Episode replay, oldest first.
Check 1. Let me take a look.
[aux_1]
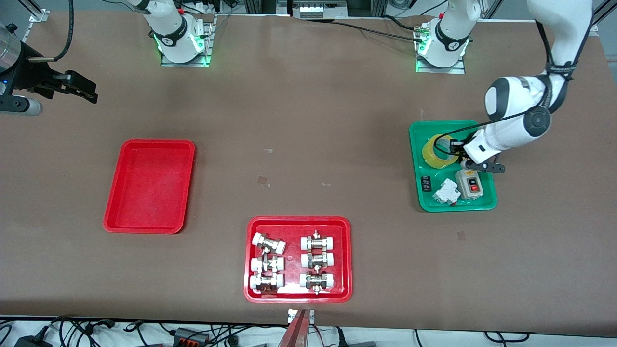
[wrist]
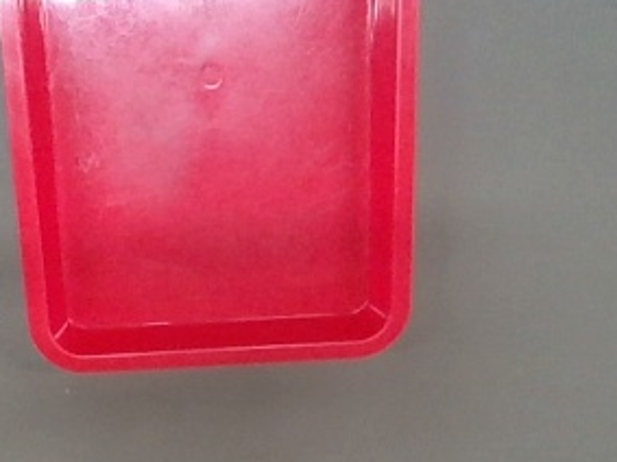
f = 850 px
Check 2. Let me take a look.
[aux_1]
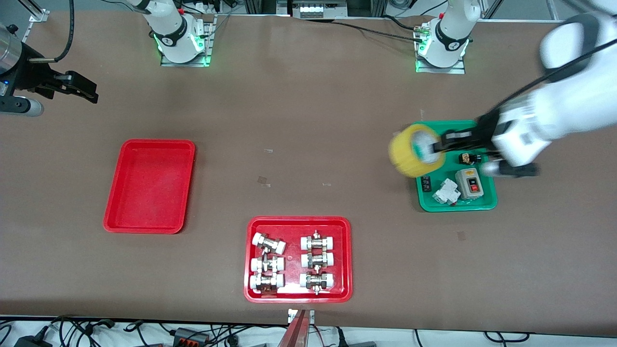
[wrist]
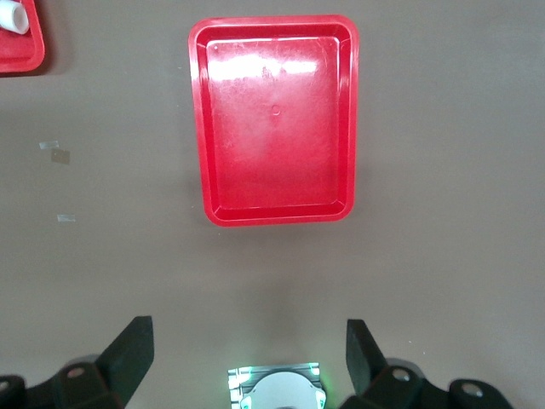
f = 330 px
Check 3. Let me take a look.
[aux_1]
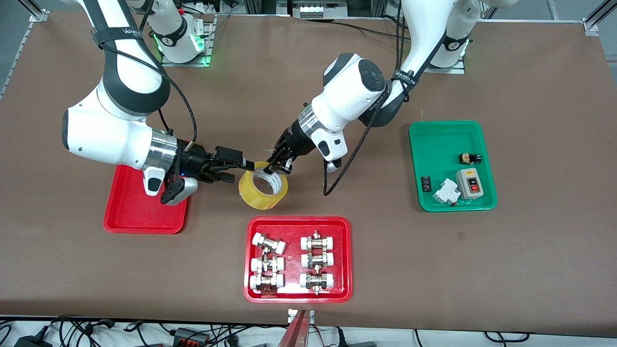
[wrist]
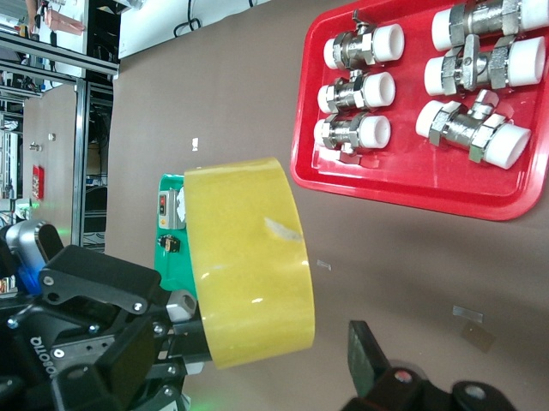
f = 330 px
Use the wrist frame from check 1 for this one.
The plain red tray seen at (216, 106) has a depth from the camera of 57.7 centimetres.
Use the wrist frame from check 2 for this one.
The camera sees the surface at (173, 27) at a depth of 51.7 centimetres.
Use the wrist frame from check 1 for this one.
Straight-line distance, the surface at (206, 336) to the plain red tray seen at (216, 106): 16.0 centimetres.
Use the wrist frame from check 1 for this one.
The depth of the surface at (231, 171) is 58.7 centimetres.
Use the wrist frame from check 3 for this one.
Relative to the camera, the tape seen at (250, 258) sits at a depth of 13.0 centimetres.
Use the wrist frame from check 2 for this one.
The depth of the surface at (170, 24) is 51.6 centimetres.
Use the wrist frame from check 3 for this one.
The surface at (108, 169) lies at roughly 135.7 centimetres from the camera.
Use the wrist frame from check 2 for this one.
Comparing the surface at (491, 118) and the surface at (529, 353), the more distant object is the surface at (529, 353).
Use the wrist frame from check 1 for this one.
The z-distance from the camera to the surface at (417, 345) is 63.1 centimetres.
